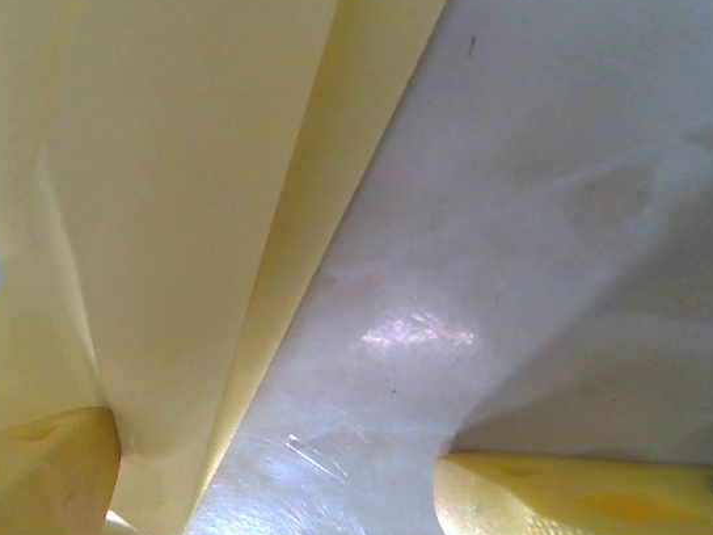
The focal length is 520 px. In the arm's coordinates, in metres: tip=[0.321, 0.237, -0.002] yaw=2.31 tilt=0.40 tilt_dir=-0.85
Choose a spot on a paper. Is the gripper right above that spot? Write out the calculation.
Paper: pixel (192, 155)
Where the gripper would land: (326, 433)
Error right in the image: about -0.016 m
Error up in the image: about 0.052 m
Image right, in the arm's axes = (cos(yaw), sin(yaw)) = (cos(2.31), sin(2.31)) = (-0.674, 0.739)
Image up, in the arm's axes = (-sin(yaw), cos(yaw)) = (-0.739, -0.674)
Move = error right * image right + error up * image up = -0.016 * (-0.674, 0.739) + 0.052 * (-0.739, -0.674) = (-0.028, -0.047) m
New position = tip + move = (0.321, 0.237) + (-0.028, -0.047) = (0.293, 0.190) m
Length of the move = sqrt((-0.028)^2 + (-0.047)^2) = 0.055 m
Lined up (within 0.02 m)? 0.055 >= 0.02, so no
